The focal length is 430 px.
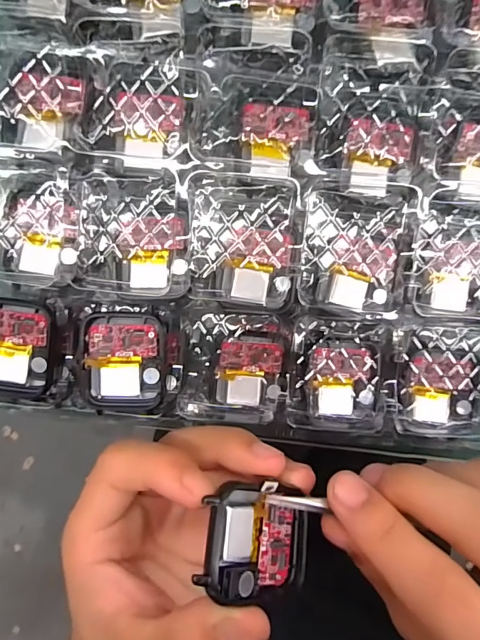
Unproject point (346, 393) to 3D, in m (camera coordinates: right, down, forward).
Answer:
(0.053, 0.036, 0.210)

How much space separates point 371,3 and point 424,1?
2.3 cm

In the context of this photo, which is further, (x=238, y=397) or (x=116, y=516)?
(x=238, y=397)

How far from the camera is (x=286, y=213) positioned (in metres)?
0.184

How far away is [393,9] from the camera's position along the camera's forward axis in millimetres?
184

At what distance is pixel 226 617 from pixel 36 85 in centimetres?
21.1

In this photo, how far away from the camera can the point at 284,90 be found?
178 mm

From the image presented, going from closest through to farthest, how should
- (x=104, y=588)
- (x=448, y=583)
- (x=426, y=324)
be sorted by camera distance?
(x=448, y=583) < (x=104, y=588) < (x=426, y=324)

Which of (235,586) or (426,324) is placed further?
(426,324)

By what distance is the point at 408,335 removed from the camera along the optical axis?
197 mm

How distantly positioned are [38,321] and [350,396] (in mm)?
150

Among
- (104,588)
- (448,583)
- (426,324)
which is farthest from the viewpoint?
(426,324)

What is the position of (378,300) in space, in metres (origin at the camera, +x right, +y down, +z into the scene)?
(0.064, -0.009, 0.197)

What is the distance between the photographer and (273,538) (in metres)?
0.152

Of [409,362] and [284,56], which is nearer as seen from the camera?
[284,56]

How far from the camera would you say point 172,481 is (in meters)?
0.144

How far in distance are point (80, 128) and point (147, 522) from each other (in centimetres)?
17.2

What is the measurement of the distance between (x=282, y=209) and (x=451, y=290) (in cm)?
9.0

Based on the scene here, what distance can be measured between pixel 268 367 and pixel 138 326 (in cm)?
6.4

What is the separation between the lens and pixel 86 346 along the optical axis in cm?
18.8

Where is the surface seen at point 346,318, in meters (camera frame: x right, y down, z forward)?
(0.050, -0.001, 0.199)

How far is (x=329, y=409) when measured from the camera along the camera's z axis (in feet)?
0.688

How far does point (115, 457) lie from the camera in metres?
0.157
